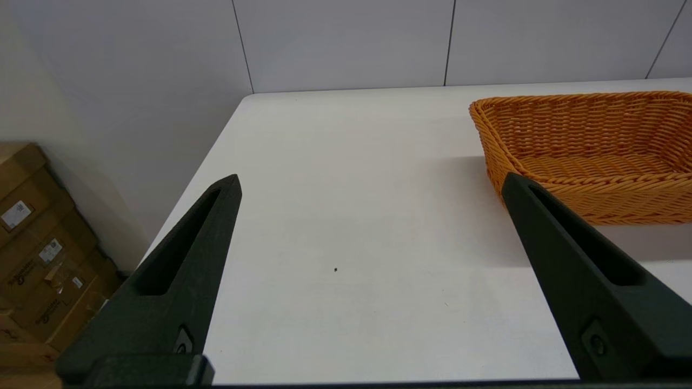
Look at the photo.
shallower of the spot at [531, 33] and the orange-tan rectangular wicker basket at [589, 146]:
the orange-tan rectangular wicker basket at [589, 146]
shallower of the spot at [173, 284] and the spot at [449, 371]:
the spot at [173, 284]
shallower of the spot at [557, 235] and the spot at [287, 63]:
the spot at [557, 235]
